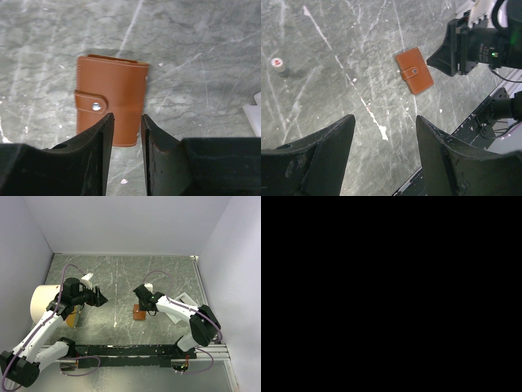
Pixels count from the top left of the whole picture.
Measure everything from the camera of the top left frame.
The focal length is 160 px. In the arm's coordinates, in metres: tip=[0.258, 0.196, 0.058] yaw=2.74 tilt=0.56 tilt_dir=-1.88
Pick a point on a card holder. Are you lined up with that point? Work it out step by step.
Card holder: at (110, 100)
Spot straight below the gripper: (132, 102)
Error right in the picture ≈ -0.024 m
Error up in the picture ≈ 0.003 m
Picture right, in the arm's axes = (cos(yaw), sin(yaw)) = (cos(2.74), sin(2.74)) = (-0.920, 0.391)
Picture up, in the arm's axes = (-sin(yaw), cos(yaw)) = (-0.391, -0.920)
Move = error right × picture right + error up × picture up = -0.024 × (-0.920, 0.391) + 0.003 × (-0.391, -0.920) = (0.021, -0.012) m
Goal = tip + move = (0.258, 0.196) + (0.021, -0.012) = (0.279, 0.184) m
Distance to move = √(0.021² + (-0.012)²) = 0.024 m
Lined up (within 0.02 m)? 0.024 ≥ 0.02, so no
